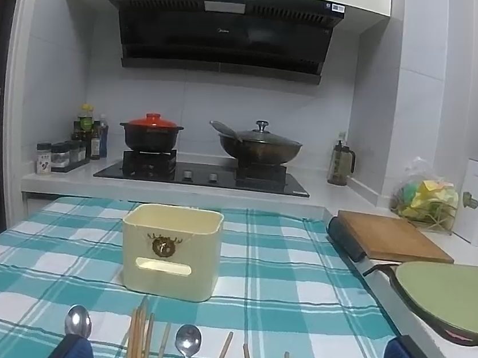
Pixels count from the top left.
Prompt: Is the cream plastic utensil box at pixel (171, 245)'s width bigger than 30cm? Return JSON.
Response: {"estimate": false}

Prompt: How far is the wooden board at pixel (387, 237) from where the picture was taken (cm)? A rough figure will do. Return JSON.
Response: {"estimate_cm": 78}

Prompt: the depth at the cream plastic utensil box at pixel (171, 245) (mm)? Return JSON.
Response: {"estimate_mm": 554}

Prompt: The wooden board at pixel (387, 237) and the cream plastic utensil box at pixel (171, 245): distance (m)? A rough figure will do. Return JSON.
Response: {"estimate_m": 0.52}

